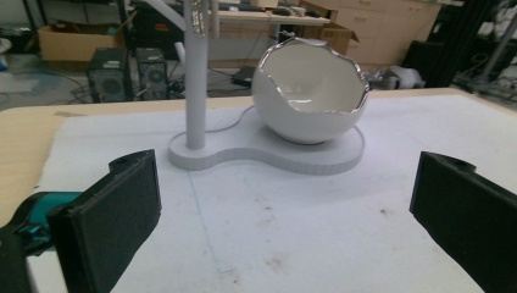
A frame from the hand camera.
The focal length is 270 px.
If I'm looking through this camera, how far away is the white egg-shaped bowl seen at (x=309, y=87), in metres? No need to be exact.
0.36
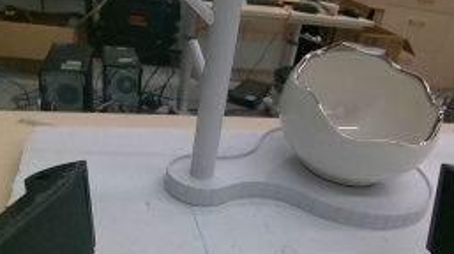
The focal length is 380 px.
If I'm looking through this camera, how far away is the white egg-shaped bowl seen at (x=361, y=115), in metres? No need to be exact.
0.39
